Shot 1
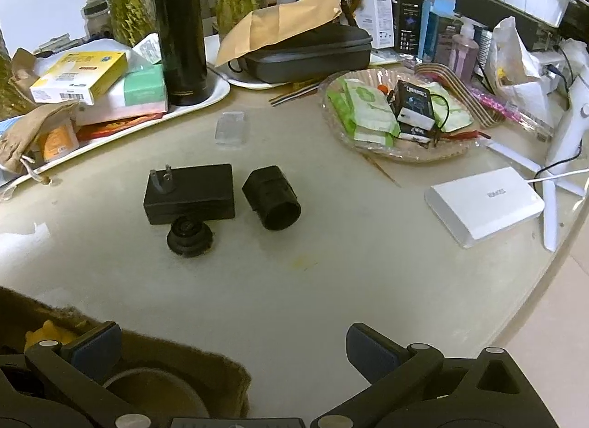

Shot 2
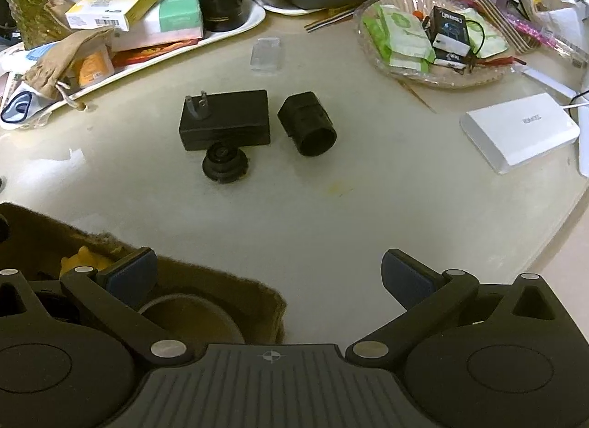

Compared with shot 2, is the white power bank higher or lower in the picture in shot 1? lower
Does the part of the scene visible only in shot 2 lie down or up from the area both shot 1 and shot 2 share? down
